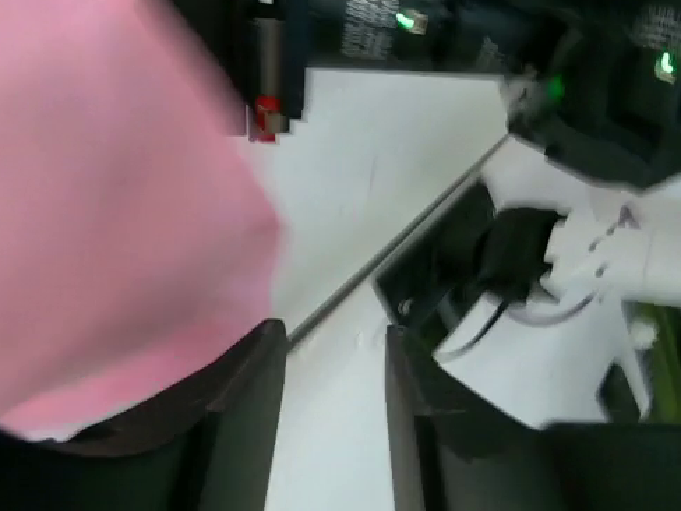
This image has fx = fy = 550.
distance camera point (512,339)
0.676 metres.

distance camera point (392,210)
0.551 metres.

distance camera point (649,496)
0.030 metres.

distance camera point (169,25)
0.206 metres.

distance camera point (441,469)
0.053 metres.

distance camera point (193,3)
0.199 metres.

